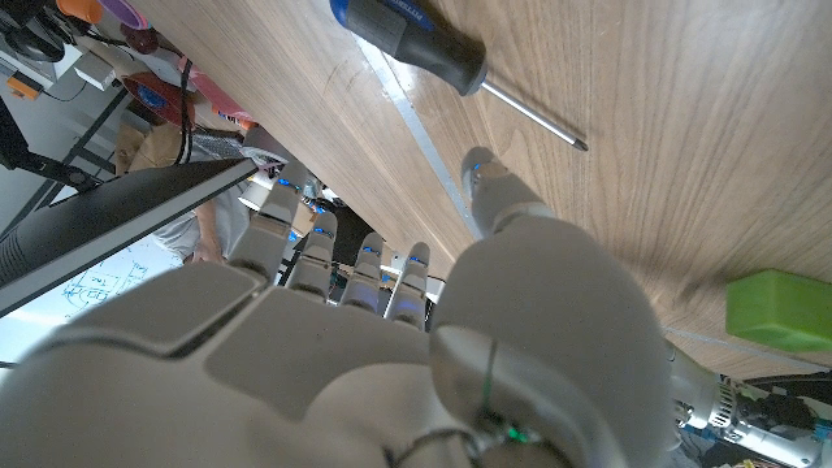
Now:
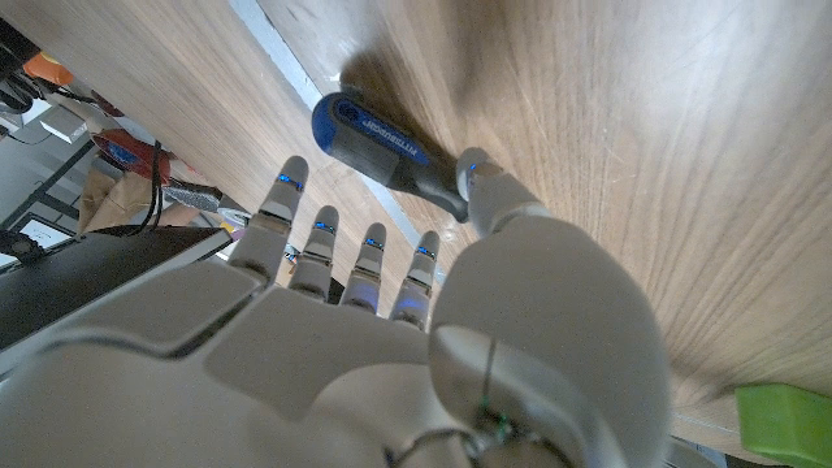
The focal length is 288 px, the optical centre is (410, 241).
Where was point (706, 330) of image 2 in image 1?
[696, 212]
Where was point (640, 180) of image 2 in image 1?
[624, 27]
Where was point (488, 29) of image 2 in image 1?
out of view
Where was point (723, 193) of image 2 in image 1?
[700, 29]
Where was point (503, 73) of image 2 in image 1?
out of view
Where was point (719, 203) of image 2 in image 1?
[697, 43]
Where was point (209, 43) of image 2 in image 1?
out of view
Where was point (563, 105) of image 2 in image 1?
out of view
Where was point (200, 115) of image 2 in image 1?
[227, 18]
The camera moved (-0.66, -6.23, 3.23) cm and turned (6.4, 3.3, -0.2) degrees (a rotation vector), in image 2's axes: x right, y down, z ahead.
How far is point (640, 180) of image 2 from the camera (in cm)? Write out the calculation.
Same point in image 1: (624, 27)
Lens distortion: small, but non-square pixels can throw off triangulation
Depth by eye ≈ 14.7 cm
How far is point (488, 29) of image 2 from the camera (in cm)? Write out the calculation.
Same point in image 1: out of view, so can't triangulate
Depth by eye ≈ 11.6 cm
